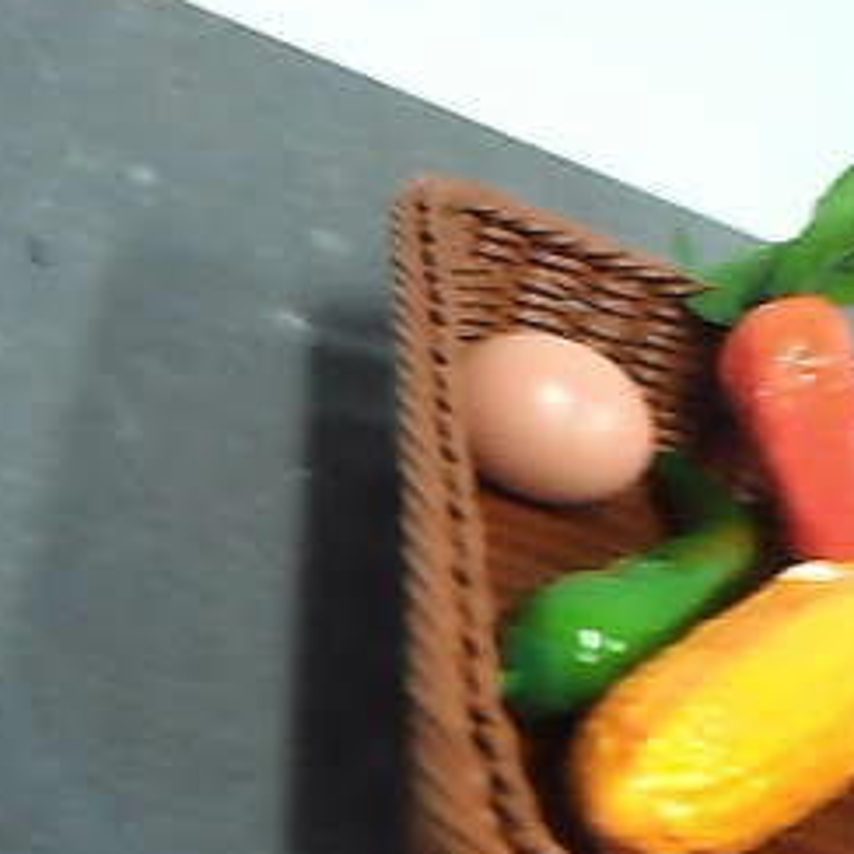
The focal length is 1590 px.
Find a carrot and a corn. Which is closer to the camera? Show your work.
Carrot: pixel (792, 386), depth ≈ 45.1 cm
Corn: pixel (778, 701), depth ≈ 32.3 cm
Comparison: 32.3 < 45.1
Closer: corn
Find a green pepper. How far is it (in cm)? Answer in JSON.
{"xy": [589, 624], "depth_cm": 34.2}
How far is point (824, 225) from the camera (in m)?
0.49
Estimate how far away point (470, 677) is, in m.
0.26
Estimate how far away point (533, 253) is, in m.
0.47
